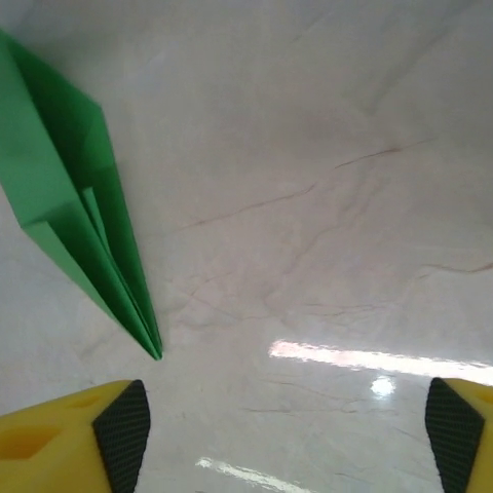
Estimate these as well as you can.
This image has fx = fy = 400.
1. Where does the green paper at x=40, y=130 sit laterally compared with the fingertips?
Roughly 128 millimeters to the left.
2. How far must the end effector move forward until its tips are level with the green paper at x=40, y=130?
The green paper at x=40, y=130 is 147 millimeters ahead.
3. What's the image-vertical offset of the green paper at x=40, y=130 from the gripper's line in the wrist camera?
Moving 35 millimeters up aligns it.
